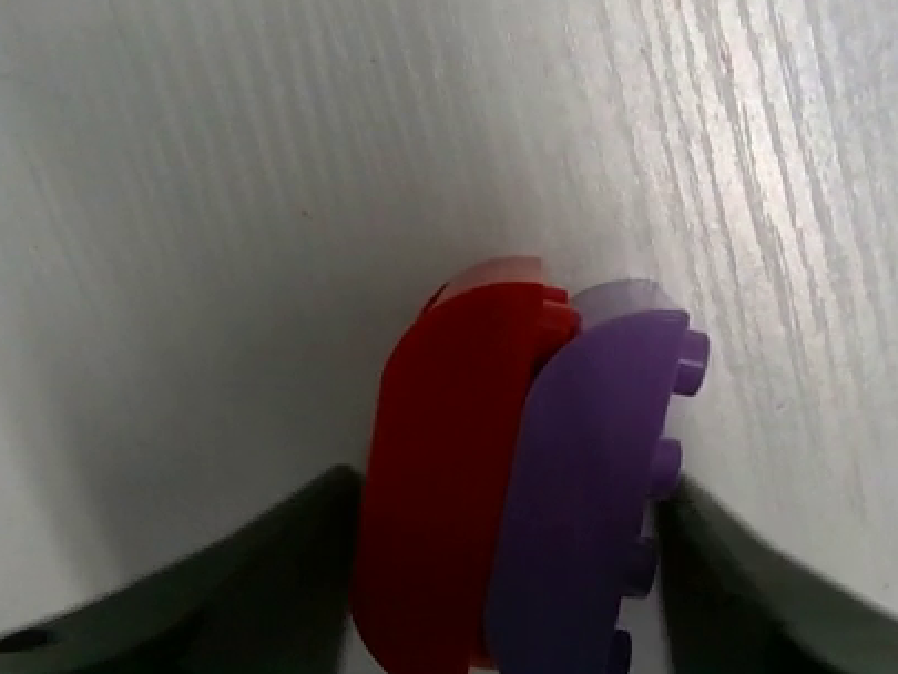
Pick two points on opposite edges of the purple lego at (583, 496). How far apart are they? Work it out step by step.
True size ≈ 1.9 cm
Endpoints: (511, 480), (643, 511)
Size in the image = √((643 − 511)² + (511 − 480)²) = 136 px
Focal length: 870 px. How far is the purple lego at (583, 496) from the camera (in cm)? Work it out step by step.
Depth = focal length × true size / size in the image = 870 × 1.9 / 136 = 12.2 cm
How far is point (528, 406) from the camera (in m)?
0.12
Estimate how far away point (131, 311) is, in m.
0.14
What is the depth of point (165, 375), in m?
0.15
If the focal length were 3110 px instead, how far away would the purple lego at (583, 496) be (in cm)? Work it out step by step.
Depth = focal length × true size / size in the image = 3110 × 1.9 / 136 = 43.4 cm
